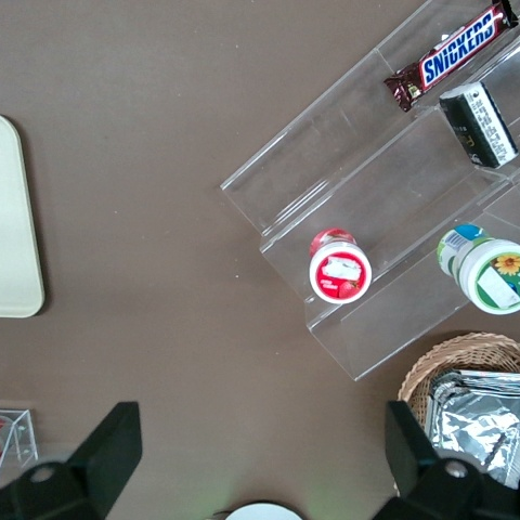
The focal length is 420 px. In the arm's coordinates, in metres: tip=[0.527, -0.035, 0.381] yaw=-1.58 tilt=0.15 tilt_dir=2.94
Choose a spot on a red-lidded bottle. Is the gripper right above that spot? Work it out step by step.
Red-lidded bottle: at (339, 271)
Where the gripper would land: (290, 233)
Gap right in the picture ~ 0.046 m
Gap up in the picture ~ -0.017 m
Picture right, in the arm's axes = (cos(yaw), sin(yaw)) = (cos(-1.58), sin(-1.58)) = (-0.009, -1.000)
Picture up, in the arm's axes = (-sin(yaw), cos(yaw)) = (1.000, -0.009)
Move = gap right * picture right + gap up * picture up = 0.046 * (-0.009, -1.000) + (-0.017) * (1.000, -0.009) = (-0.017, -0.046) m
Target = tip + move = (0.527, -0.035) + (-0.017, -0.046) = (0.510, -0.081) m
Length of the move = sqrt((-0.017)**2 + (-0.046)**2) = 0.049 m
Lined up (within 0.02 m)? 0.049 >= 0.02, so no
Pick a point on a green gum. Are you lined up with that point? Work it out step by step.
Green gum: at (497, 273)
Where the gripper would land: (290, 233)
Gap right in the picture ~ 0.155 m
Gap up in the picture ~ 0.000 m
Picture right, in the arm's axes = (cos(yaw), sin(yaw)) = (cos(-1.58), sin(-1.58)) = (-0.009, -1.000)
Picture up, in the arm's axes = (-sin(yaw), cos(yaw)) = (1.000, -0.009)
Move = gap right * picture right + gap up * picture up = 0.155 * (-0.009, -1.000) + 0.000 * (1.000, -0.009) = (-0.001, -0.155) m
Target = tip + move = (0.527, -0.035) + (-0.001, -0.155) = (0.526, -0.190) m
Length of the move = sqrt((-0.001)**2 + (-0.155)**2) = 0.155 m
Lined up (within 0.02 m)? 0.155 >= 0.02, so no
